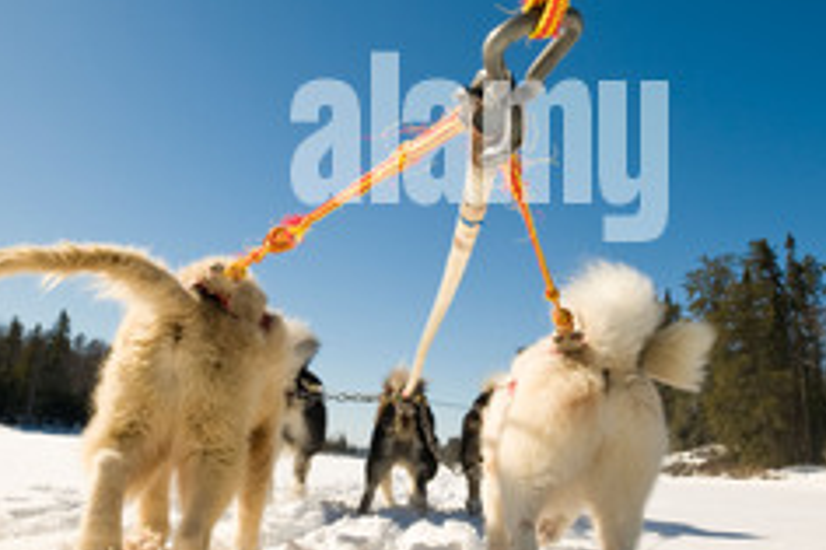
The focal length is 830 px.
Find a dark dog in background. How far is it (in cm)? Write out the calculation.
Position in the image: (400, 443)
Edge pixels: (390, 506), (407, 373)
Size in pixels = √((407 − 390)² + (506 − 373)²) = 134 px
Physical size ≈ 58.0 cm
Depth = focal length × physical size / size in pixels = 830 × 58.0 / 134 = 359.3 cm
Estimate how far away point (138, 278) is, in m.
1.63
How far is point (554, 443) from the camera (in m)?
1.63
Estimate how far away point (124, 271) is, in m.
1.62
